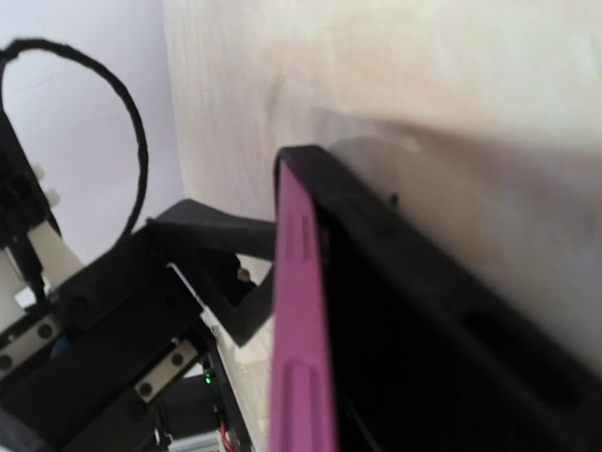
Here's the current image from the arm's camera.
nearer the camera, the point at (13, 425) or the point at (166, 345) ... The point at (13, 425)
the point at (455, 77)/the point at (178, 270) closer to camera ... The point at (455, 77)
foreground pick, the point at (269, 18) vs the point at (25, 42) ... The point at (269, 18)
